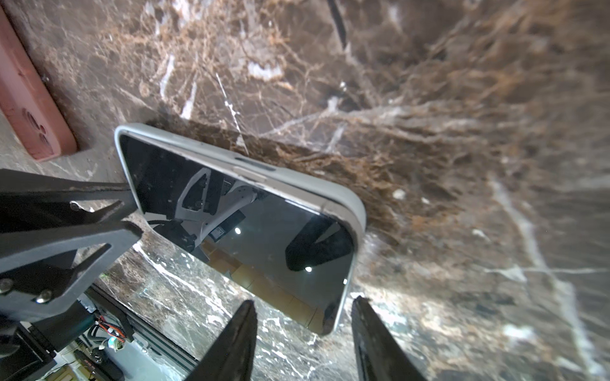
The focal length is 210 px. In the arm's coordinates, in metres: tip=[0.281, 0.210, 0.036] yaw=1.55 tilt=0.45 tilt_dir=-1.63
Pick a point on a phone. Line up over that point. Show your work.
Phone: pixel (272, 224)
Spot straight below the gripper: (311, 292)
Offset right in the image ≈ -0.020 m
Offset up in the image ≈ 0.032 m
Image right, in the arm's axes = (cos(yaw), sin(yaw)) = (cos(1.55), sin(1.55)) = (0.021, 1.000)
Image up, in the arm's axes = (-sin(yaw), cos(yaw)) = (-1.000, 0.021)
Move = offset right * image right + offset up * image up = -0.020 * (0.021, 1.000) + 0.032 * (-1.000, 0.021) = (-0.032, -0.019) m
New position = tip + move = (0.281, 0.210) + (-0.032, -0.019) = (0.249, 0.191) m
Distance to move = sqrt((-0.032)^2 + (-0.019)^2) = 0.037 m
Lined up before moving (within 0.02 m)? 0.037 >= 0.02, so no
